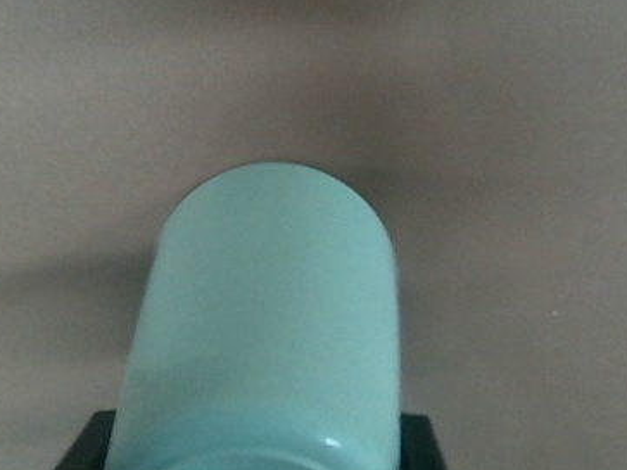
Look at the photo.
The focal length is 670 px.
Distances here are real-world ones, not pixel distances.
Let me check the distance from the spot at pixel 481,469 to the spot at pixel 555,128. About 12.2 cm, straight-line.
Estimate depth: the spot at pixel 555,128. The camera is 17.3 cm from the spot at pixel 555,128.
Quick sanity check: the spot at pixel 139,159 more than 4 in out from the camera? Yes.
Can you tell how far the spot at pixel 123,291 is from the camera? Approximately 19.6 cm.
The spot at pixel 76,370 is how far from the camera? I'd say 21.0 cm.
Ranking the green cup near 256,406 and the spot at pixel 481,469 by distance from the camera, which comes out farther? The spot at pixel 481,469, I'd say.
